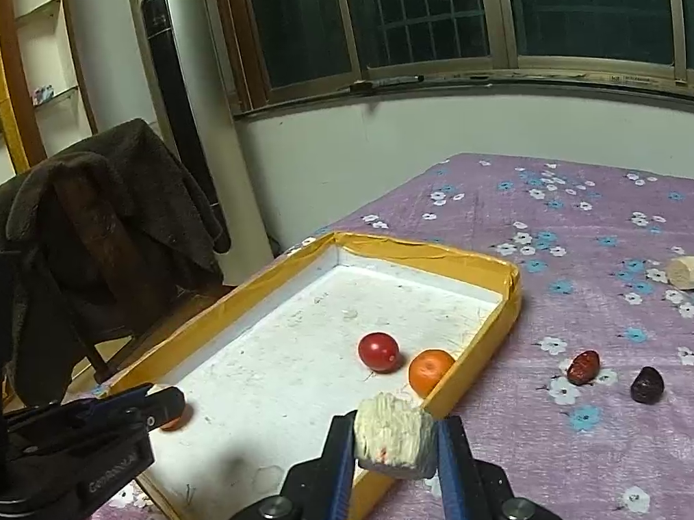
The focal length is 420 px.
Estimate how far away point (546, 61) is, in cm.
114.4
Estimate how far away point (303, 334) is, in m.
0.37
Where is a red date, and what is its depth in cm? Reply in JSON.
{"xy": [583, 367], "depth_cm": 26.9}
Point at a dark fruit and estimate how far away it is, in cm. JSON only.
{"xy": [648, 384], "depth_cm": 24.2}
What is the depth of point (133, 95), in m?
1.44
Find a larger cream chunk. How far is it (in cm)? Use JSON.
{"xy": [395, 431], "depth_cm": 10.6}
